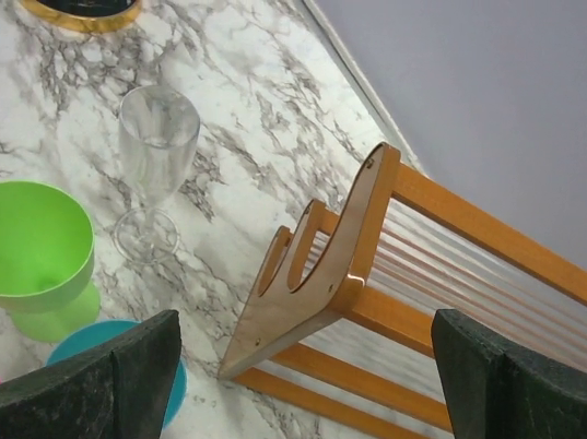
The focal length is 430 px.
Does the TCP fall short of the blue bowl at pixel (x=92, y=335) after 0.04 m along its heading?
Yes
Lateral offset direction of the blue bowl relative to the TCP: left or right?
Left
